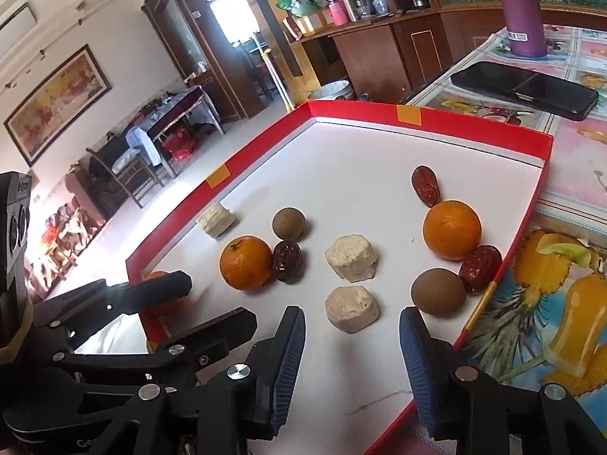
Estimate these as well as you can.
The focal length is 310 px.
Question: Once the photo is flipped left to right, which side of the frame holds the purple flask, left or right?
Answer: left

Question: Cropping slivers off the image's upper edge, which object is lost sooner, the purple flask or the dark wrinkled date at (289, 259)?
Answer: the purple flask

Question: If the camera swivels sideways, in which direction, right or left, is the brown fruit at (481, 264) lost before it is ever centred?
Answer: left

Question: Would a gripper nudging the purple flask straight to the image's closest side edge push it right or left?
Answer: right

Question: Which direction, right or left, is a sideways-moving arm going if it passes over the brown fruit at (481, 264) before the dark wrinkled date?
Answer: left

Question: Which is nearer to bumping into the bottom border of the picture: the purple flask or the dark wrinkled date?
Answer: the dark wrinkled date

